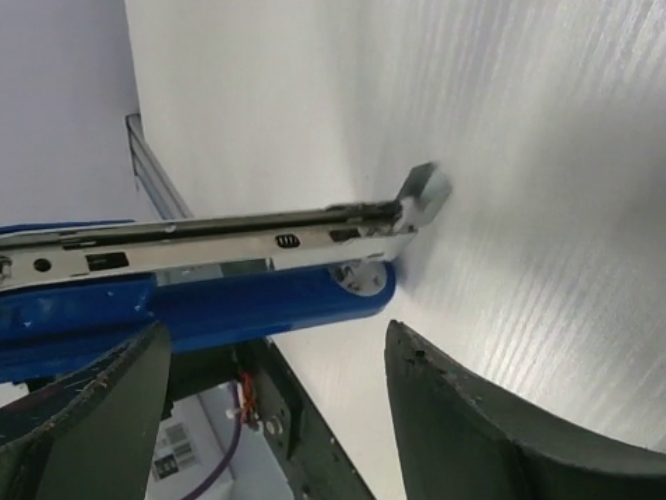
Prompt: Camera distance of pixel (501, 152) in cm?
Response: 15.4 centimeters

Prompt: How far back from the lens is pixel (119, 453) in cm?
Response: 9.9 centimeters

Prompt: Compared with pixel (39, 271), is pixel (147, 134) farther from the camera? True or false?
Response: True

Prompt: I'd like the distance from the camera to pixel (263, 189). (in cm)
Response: 31.3 centimeters

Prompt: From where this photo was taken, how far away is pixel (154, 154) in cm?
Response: 54.5 centimeters

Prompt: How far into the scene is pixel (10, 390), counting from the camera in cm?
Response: 34.4 centimeters

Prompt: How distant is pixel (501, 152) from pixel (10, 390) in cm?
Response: 34.4 centimeters

